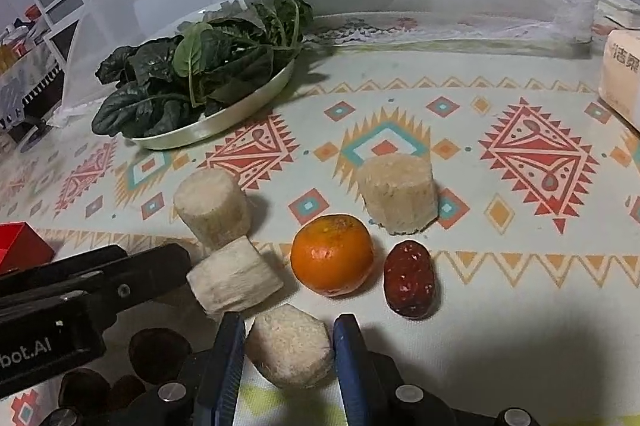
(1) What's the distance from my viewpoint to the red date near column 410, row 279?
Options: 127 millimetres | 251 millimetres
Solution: 127 millimetres
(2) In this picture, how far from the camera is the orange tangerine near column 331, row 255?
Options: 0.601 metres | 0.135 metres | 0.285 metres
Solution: 0.135 metres
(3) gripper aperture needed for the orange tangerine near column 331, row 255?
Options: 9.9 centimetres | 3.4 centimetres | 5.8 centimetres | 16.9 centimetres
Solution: 3.4 centimetres
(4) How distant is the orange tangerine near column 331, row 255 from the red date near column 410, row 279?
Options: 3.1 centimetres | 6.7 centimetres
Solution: 3.1 centimetres
